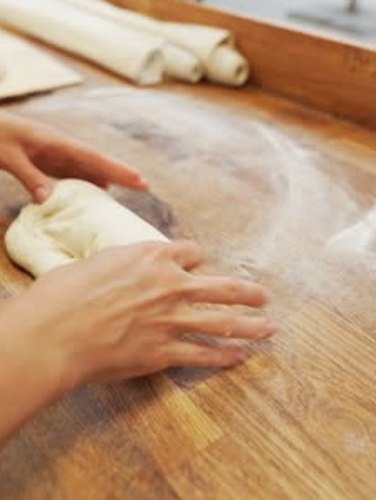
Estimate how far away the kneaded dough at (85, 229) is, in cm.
81.1
